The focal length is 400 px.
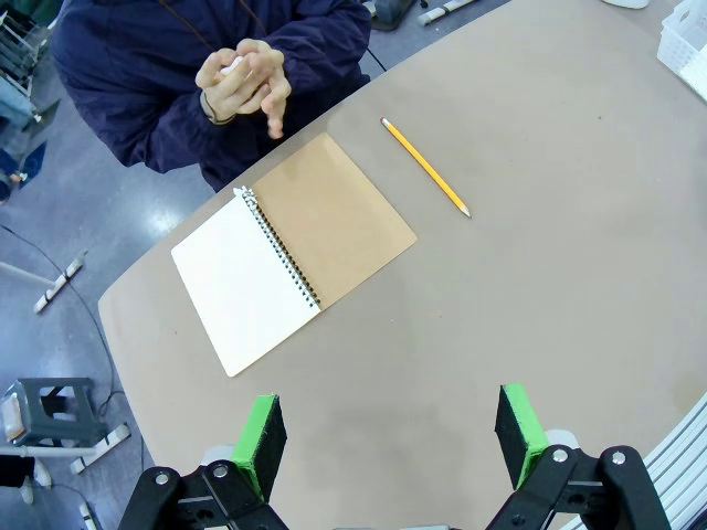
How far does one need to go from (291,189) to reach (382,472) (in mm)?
364

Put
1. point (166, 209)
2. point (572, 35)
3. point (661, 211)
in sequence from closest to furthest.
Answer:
point (661, 211) < point (572, 35) < point (166, 209)

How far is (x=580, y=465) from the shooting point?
82mm

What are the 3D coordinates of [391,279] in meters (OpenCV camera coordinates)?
(0.045, 0.012, 0.447)

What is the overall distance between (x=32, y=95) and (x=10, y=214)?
5.033ft

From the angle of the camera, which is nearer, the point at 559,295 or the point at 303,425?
the point at 559,295

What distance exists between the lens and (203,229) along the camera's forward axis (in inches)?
20.98

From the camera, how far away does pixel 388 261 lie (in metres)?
0.453

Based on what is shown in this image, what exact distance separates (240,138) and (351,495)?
1.654 feet

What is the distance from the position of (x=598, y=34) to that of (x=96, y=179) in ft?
7.834

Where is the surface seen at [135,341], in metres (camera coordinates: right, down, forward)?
(-0.316, 0.106, 0.521)

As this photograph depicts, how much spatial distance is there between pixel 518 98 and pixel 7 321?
296.8 cm

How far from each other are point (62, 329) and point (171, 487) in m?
2.242

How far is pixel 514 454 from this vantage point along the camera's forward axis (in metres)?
0.104

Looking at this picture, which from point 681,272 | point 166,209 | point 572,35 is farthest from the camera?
point 166,209

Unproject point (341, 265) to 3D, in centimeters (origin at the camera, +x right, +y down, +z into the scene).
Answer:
(-1.1, -0.5, 46.7)

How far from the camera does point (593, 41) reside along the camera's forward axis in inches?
18.16

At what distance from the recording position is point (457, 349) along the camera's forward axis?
0.406 m

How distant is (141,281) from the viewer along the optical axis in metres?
0.546

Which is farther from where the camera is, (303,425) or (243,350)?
(243,350)

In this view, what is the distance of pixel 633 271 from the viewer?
1.221 ft

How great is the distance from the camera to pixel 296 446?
421 millimetres

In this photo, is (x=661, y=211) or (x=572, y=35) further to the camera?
(x=572, y=35)
